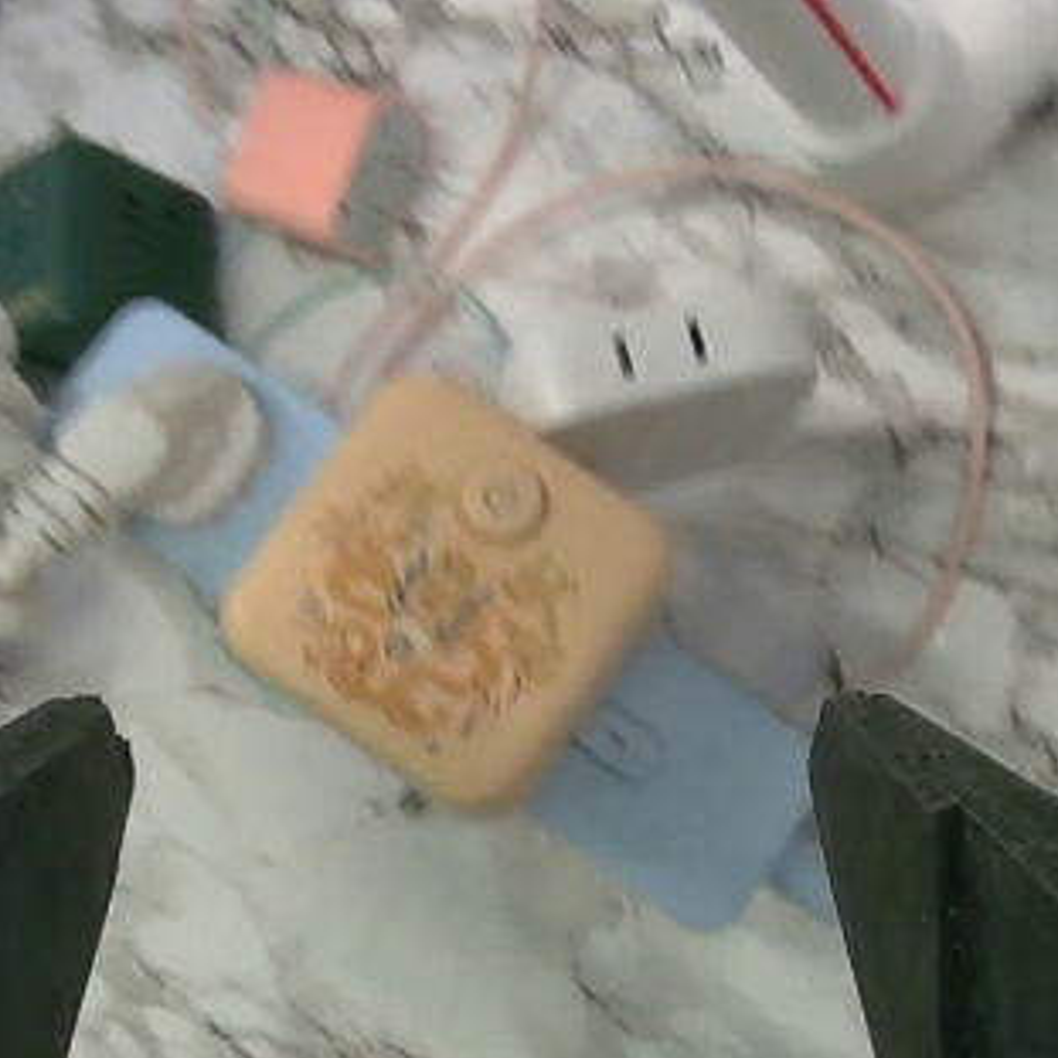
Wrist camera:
How far should the jaws open to grab the white adapter seen at (661, 396) (m)? A rough figure will do. Use a full sentence.
To fit around the white adapter seen at (661, 396), the fingers should spread 0.05 metres.
Let me know the depth of the beige cube adapter seen at (457, 590). [m] A rough figure will do. Use a full sentence.
Relative to the camera, the beige cube adapter seen at (457, 590) sits at a depth of 0.21 metres.
How wide do my fingers need to spread to hold the beige cube adapter seen at (457, 590) (m)? A rough figure will do. Use a full sentence.
The real-world width of the beige cube adapter seen at (457, 590) is close to 0.06 metres.
Camera distance of the light blue power strip (m)? A rough figure will do. Use a full sentence.
Looking through the camera, the light blue power strip is about 0.25 metres away.
i need the depth for the green socket block
[m] A rough figure will do. Use a full sentence.
The distance between the lens and the green socket block is 0.35 metres.
